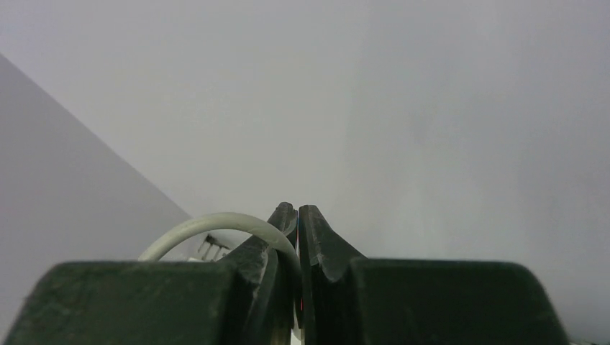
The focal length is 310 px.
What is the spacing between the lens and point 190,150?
42.6cm

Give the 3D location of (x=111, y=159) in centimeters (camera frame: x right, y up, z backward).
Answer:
(-33.9, 2.1, -55.0)

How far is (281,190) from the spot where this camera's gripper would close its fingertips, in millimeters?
267

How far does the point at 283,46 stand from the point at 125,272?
215mm

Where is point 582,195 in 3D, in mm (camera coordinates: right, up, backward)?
(205, -18, -226)

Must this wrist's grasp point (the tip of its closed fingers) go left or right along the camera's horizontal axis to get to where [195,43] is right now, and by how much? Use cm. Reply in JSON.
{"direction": "left", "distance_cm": 8.5}

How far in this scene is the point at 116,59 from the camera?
0.318m

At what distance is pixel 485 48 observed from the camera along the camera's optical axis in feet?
0.561

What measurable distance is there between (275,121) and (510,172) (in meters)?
0.200

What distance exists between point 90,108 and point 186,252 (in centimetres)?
40.1

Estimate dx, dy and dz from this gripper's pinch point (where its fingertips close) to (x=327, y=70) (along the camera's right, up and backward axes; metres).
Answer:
(0.021, 0.092, -0.076)

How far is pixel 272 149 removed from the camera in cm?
34.4

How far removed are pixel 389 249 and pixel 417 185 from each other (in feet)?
0.564

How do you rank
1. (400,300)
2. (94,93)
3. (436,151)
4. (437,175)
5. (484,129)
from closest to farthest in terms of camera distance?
(400,300) → (484,129) → (436,151) → (437,175) → (94,93)

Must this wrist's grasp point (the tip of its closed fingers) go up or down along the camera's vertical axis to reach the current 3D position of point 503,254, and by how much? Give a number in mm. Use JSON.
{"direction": "down", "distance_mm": 70}

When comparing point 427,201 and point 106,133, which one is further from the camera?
point 106,133

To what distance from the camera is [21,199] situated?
44.3cm

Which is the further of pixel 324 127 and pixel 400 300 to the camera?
pixel 324 127

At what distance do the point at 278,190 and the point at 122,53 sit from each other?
9.19 inches

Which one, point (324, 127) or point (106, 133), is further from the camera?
point (106, 133)

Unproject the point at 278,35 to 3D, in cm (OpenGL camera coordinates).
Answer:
(-1.7, 9.5, -21.7)

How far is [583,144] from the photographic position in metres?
0.193

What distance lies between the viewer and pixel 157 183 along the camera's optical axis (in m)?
0.613

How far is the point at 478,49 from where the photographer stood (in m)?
0.173

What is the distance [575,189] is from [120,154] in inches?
24.34

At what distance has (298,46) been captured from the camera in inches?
8.58

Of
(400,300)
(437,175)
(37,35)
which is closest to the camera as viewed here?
(400,300)
